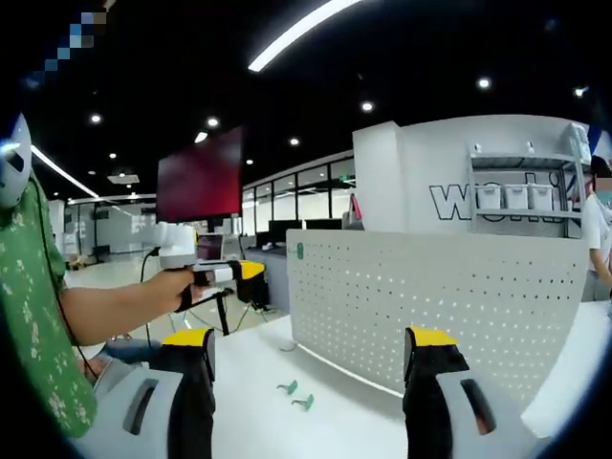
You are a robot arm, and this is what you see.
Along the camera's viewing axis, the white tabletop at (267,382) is 15.8 inches out.
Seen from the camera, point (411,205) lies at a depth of 99.3 inches.
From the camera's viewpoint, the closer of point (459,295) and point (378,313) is point (459,295).
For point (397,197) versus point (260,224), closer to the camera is point (397,197).
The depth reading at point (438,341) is 2.8 inches.
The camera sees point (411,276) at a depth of 12.5 inches.
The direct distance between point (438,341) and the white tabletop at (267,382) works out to 19.2 inches.
